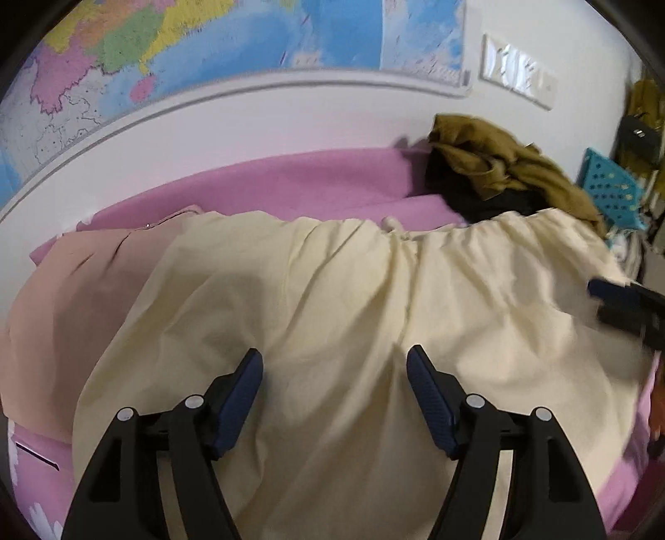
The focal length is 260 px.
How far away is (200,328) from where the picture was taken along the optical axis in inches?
4.27

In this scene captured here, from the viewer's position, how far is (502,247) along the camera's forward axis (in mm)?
165

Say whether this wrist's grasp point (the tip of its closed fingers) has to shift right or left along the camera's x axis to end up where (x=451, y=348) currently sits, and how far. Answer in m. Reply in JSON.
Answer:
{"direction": "right", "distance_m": 0.059}

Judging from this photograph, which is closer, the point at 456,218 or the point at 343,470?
the point at 343,470

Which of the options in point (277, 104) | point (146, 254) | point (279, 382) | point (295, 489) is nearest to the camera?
point (295, 489)

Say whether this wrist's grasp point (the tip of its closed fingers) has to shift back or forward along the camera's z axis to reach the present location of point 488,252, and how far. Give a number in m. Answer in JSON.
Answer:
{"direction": "forward", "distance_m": 0.030}

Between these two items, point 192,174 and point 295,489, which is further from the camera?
point 192,174

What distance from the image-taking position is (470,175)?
0.240 meters

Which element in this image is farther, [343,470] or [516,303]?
[516,303]

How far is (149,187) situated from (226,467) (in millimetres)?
323

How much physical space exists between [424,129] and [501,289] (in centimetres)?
28.0

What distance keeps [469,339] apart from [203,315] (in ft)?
0.439

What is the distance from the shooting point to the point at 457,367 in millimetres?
104

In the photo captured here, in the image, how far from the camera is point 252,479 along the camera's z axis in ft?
0.244

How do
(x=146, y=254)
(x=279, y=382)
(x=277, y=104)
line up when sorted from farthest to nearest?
(x=277, y=104) > (x=146, y=254) > (x=279, y=382)

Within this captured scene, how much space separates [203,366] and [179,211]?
0.686 ft

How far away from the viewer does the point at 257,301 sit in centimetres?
11.8

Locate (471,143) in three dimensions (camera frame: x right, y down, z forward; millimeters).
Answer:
(163, -164, 238)

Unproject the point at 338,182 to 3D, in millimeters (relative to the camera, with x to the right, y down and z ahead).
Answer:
(6, -123, 304)

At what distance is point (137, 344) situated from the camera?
9.8cm

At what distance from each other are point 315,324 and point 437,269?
83 millimetres

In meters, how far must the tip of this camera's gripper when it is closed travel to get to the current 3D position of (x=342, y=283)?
0.034

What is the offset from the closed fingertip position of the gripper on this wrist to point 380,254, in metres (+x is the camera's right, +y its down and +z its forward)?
(0.028, -0.051, 0.019)

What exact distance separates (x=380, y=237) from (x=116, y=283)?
0.631ft

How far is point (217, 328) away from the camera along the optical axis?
110 millimetres

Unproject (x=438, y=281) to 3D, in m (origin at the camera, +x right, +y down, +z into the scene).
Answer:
(0.063, 0.000, 0.143)

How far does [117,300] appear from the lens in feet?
0.430
